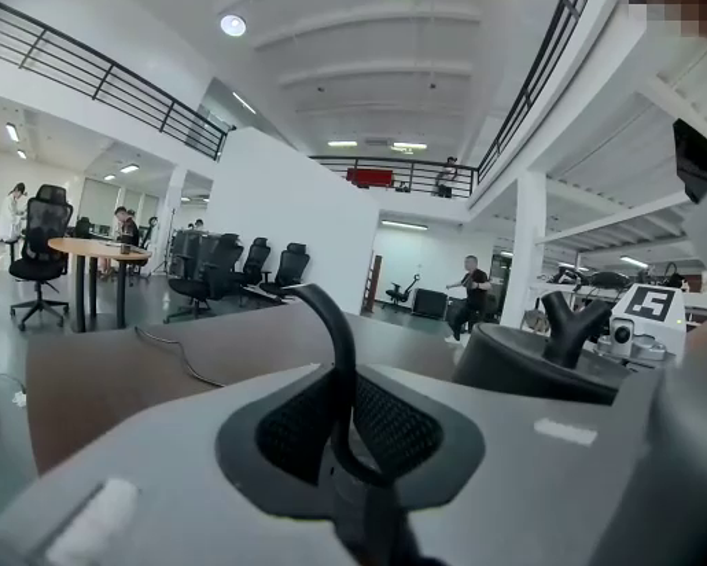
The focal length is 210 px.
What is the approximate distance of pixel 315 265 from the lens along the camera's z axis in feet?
10.018

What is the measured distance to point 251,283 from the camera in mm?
2995

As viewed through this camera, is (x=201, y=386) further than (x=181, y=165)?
No

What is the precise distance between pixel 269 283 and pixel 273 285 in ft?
0.268

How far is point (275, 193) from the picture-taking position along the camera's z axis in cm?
313.3

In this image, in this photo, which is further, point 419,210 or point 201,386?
point 419,210

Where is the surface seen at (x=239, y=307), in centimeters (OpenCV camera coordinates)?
(-163.8, 36.9, 274.5)

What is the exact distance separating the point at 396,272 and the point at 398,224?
3.942 ft

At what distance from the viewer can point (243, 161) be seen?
332.9cm

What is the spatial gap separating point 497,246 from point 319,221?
495.1 centimetres

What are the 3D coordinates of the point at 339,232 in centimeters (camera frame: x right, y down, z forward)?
(-20.1, -74.9, 302.0)

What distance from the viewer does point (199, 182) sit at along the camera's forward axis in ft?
12.331

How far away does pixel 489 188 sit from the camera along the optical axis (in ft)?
8.811

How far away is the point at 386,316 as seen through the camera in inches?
169.91

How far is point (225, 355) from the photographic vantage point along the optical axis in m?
0.417

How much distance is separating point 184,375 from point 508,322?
234.6cm

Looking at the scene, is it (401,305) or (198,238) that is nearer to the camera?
(198,238)
